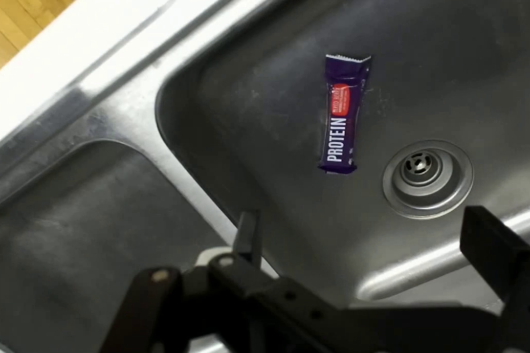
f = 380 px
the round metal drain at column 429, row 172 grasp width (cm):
11
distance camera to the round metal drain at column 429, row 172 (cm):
47
